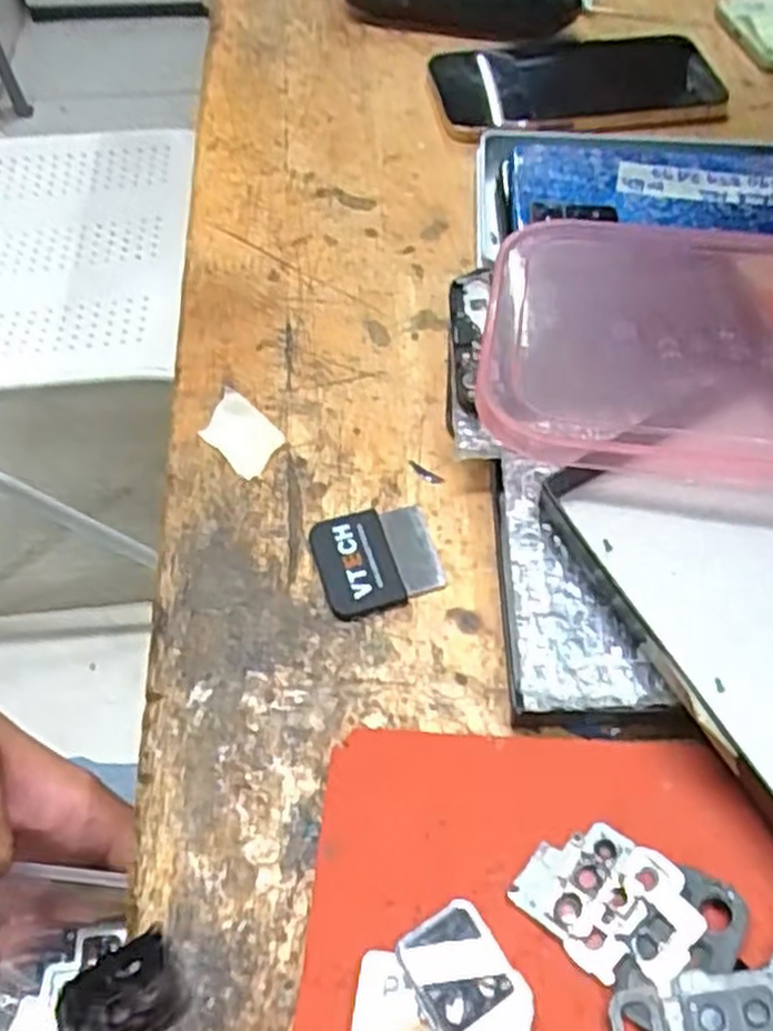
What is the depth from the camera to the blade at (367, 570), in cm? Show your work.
Edge pixels: (319, 577), (431, 540)
Actual size across the view ≈ 4.1 cm
Size in the image = √((431 - 319)² + (577 - 540)²) = 118 px
Focal length ≈ 830 px
Depth = focal length × actual size / size in the image = 830 × 4.1 / 118 = 28.8 cm
